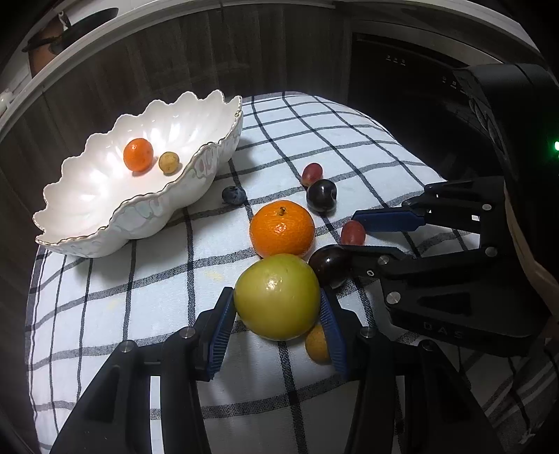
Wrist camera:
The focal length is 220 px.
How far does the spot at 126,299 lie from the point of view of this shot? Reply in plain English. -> 5.5 inches.
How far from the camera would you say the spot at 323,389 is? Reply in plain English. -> 4.0 inches from the camera.
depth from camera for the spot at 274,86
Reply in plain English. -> Depth: 22.2 inches.
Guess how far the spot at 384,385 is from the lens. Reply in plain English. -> Looks like 1.9 inches.
